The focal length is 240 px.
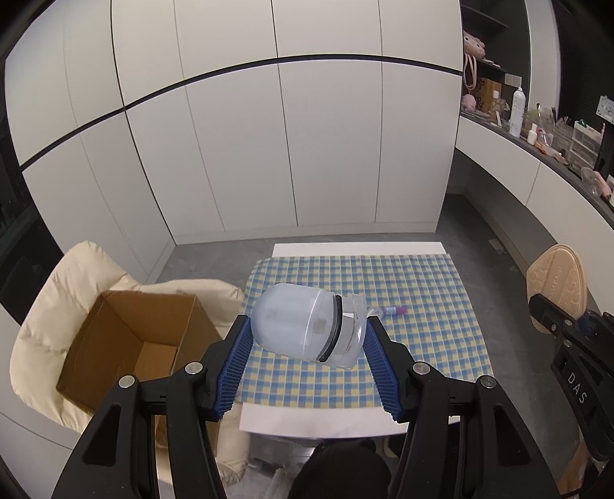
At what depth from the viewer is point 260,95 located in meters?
0.962

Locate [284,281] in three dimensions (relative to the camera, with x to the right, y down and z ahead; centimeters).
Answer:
(-6.2, 8.6, 65.0)

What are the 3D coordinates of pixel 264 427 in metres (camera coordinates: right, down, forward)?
(-0.081, 0.338, 0.364)

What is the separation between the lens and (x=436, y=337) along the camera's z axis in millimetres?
478

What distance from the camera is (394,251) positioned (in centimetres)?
70.6

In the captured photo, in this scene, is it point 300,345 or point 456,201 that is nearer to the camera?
point 300,345

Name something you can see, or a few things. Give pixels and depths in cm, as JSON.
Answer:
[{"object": "frosted domed container", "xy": [304, 327], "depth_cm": 10.8}, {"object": "cardboard box", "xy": [131, 340], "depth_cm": 49.9}, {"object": "checked desk", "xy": [426, 277], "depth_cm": 61.5}]

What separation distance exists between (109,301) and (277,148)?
101.6 cm

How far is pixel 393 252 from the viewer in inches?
27.58

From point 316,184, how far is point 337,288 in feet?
2.663

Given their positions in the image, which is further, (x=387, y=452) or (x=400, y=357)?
(x=387, y=452)

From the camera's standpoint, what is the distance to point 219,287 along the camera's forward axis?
562mm

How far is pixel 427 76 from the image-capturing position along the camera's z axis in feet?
2.763

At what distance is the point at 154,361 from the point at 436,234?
5.428 feet

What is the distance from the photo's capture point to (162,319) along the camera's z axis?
1.503 ft

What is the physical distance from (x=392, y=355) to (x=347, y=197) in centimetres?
131.3

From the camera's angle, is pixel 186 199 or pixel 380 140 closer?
pixel 380 140

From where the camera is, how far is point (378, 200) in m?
1.344
